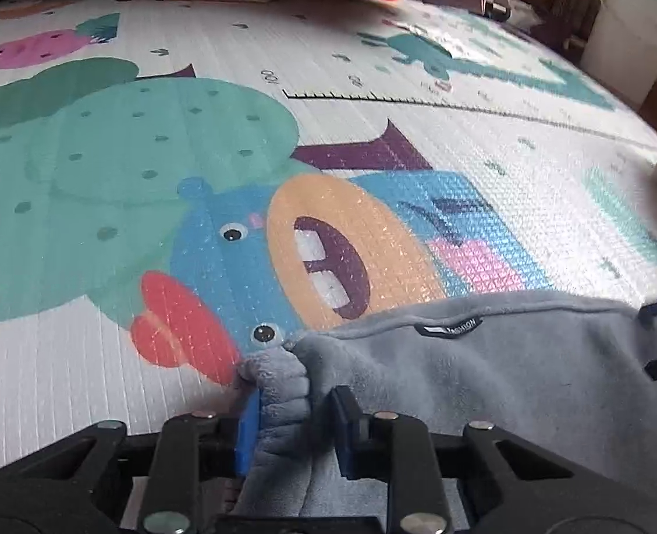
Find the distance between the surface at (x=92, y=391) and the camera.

16 centimetres

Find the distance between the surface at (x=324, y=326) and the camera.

22 centimetres

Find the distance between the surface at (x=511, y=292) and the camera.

24 centimetres

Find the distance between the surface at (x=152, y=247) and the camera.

23 centimetres

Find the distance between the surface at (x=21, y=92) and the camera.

33 centimetres

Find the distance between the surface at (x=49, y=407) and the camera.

15 centimetres

